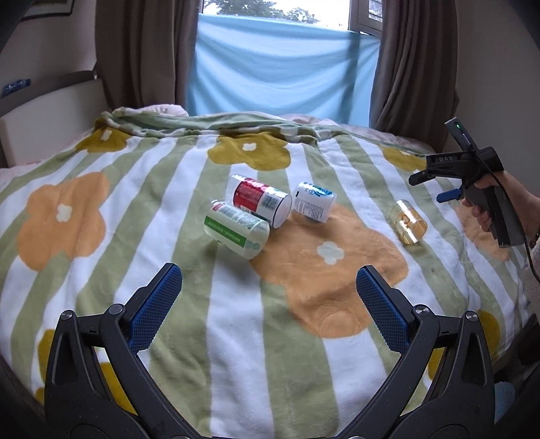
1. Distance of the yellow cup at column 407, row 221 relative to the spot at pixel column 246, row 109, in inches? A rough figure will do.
Close to 40 inches.
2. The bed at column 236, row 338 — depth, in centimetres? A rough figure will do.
About 20 centimetres.
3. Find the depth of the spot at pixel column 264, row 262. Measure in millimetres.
Around 304 millimetres.
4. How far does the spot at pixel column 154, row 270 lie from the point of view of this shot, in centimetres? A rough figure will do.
Close to 26 centimetres.
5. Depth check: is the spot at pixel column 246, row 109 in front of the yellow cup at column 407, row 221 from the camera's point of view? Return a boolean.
False
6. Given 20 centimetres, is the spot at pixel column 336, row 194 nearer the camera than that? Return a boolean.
False
